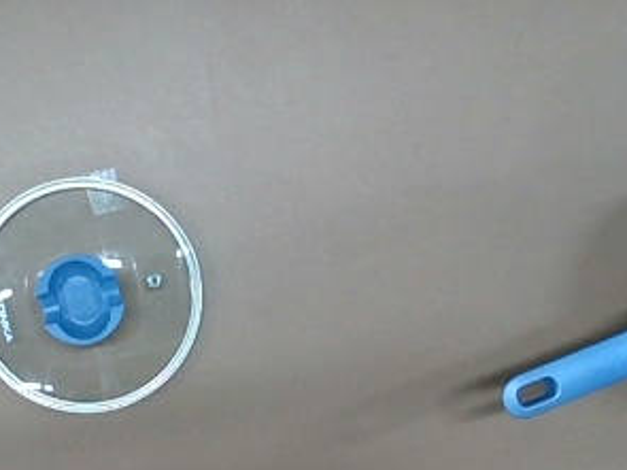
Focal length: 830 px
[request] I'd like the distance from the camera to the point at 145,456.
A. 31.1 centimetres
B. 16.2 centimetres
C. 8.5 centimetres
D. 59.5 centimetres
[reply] D. 59.5 centimetres
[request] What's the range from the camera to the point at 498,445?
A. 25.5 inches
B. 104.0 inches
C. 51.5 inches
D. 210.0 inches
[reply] A. 25.5 inches
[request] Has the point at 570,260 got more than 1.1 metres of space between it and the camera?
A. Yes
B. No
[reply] B. No
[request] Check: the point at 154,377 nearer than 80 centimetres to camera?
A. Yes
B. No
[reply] A. Yes
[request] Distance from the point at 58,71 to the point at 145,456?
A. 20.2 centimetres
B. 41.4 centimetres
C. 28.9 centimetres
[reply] C. 28.9 centimetres
